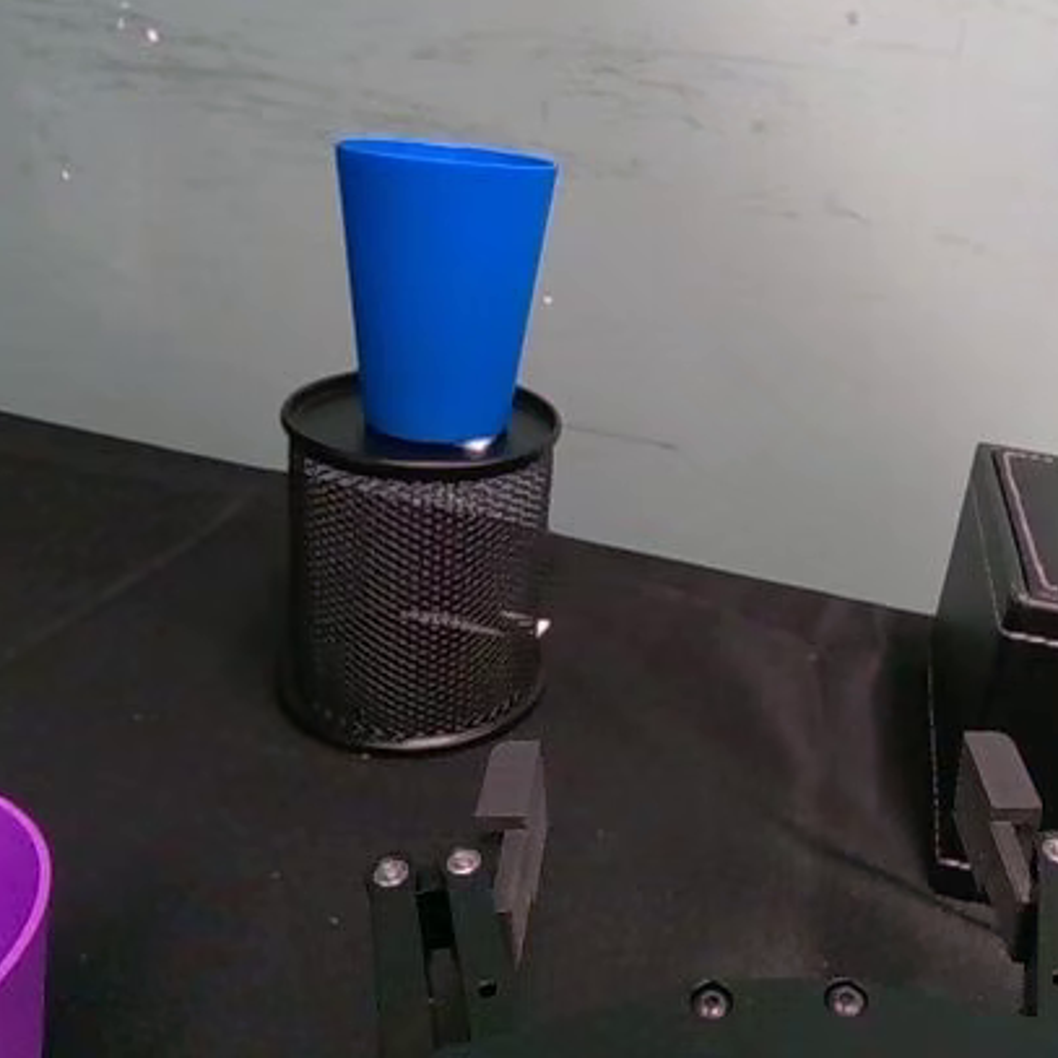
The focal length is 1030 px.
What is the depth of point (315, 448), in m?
0.284
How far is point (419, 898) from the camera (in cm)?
13.3
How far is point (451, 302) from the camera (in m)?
0.280
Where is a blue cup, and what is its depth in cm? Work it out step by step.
Position in the image: (445, 219)
Opposite edges: (351, 283), (530, 304)
Apparent size = √((530 − 351)² + (304 − 283)²) = 180 px
True size ≈ 5.0 cm
Depth = focal length × true size / apparent size = 1030 × 5.0 / 180 = 28.6 cm
